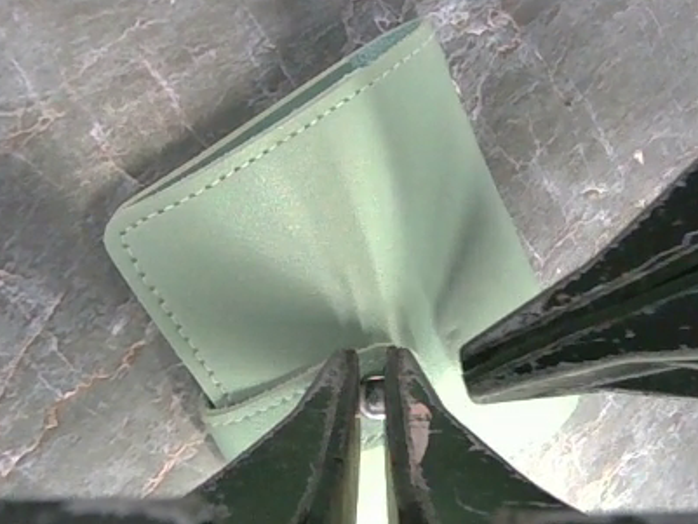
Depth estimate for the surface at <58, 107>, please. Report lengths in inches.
Approx. 5.2 inches.

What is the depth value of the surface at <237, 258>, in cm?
Approx. 14.0 centimeters.

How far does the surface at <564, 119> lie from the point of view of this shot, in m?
Approx. 0.189 meters.

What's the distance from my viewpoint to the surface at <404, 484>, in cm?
Approx. 8.2 centimeters.

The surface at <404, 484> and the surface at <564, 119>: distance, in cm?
Approx. 13.2 centimeters.

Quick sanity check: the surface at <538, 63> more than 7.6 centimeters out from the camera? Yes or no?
Yes.

